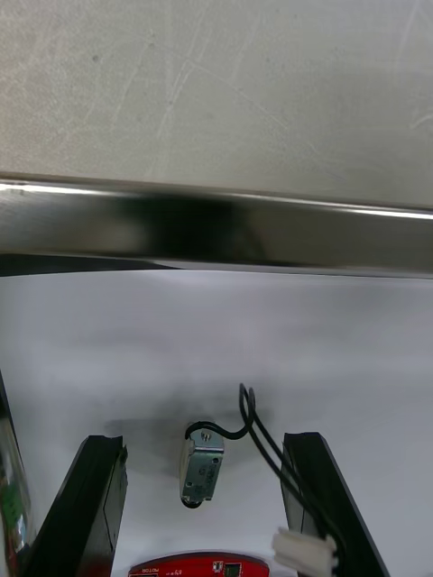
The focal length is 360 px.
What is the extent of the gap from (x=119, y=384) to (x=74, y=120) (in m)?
0.07

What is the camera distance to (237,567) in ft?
0.44

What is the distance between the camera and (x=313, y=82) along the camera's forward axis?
7.9 centimetres

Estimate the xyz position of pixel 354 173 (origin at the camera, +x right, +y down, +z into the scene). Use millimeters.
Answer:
(37, -26, 88)

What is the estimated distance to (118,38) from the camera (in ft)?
0.24

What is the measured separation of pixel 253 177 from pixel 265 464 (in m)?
0.09

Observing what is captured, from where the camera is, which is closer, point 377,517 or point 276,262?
point 276,262

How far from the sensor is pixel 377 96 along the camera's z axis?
8.2cm

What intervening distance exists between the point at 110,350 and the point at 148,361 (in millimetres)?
11

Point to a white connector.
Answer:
(301, 549)

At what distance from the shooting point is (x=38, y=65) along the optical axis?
0.07 meters

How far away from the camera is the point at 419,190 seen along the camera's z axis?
0.298 feet

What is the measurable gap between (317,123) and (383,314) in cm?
5.5

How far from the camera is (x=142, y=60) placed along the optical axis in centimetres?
7.5

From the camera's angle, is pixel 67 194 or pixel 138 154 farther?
pixel 138 154

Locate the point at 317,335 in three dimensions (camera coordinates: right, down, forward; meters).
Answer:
(0.031, 0.016, 0.100)

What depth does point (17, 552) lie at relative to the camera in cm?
11.2

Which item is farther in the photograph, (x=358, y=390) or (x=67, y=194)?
(x=358, y=390)
